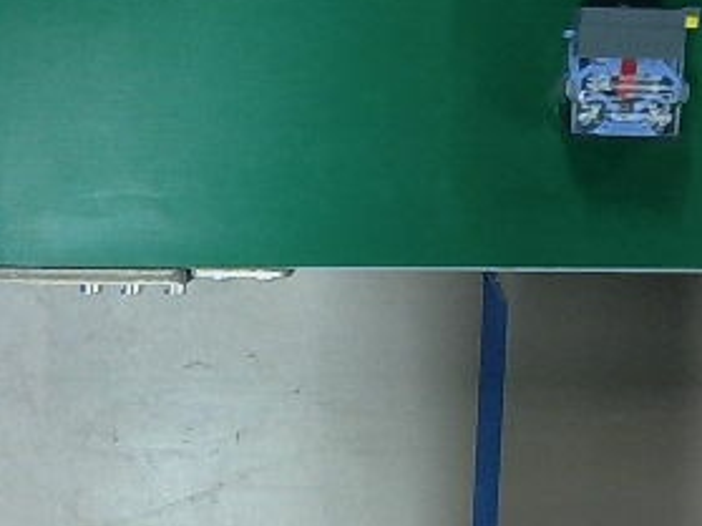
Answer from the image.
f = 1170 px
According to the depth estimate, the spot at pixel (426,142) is 385 mm from the camera.
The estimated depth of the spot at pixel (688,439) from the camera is 461 mm.
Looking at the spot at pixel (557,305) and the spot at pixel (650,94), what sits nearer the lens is the spot at pixel (650,94).
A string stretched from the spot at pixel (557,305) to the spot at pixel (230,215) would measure 143 mm.
